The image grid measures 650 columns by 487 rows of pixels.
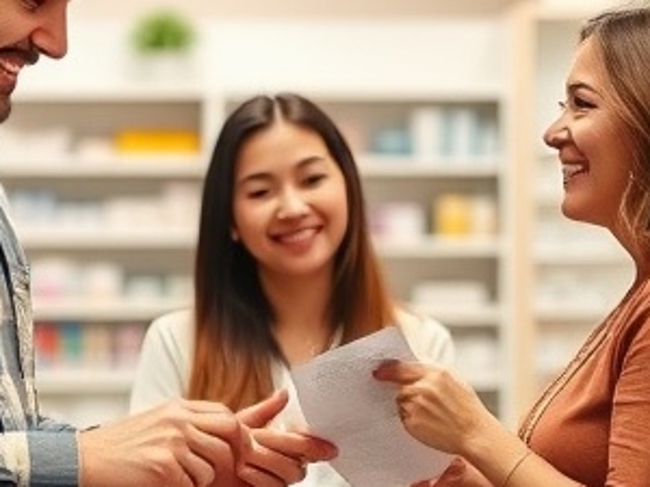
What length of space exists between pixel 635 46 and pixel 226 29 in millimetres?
5816

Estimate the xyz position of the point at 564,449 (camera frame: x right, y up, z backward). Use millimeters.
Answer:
(294, -253, -2310)

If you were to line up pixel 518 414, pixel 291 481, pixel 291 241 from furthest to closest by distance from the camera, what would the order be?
pixel 518 414 > pixel 291 241 > pixel 291 481

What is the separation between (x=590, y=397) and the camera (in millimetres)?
2304

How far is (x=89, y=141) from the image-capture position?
26.9 feet

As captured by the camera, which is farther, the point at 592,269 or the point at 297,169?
the point at 592,269

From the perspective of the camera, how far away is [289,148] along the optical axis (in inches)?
132

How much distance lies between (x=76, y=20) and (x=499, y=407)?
8.64 feet

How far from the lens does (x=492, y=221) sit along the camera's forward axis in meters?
8.17

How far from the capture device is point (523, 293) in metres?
7.86

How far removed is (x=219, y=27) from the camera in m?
8.06

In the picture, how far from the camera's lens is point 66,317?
26.2ft

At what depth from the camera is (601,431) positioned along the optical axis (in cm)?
229

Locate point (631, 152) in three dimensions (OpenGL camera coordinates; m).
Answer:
(0.39, 0.11, -2.36)

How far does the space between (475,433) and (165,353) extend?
1.10 metres

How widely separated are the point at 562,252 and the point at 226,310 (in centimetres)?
465

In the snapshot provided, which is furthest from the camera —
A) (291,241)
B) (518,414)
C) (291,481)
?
(518,414)

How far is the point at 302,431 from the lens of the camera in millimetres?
2427

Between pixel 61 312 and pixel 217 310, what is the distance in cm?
473

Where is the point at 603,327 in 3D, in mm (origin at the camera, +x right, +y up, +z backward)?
(356, -108, -2404)

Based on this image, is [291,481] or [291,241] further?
[291,241]

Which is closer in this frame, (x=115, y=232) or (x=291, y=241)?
(x=291, y=241)

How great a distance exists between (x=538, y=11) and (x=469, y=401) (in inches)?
219
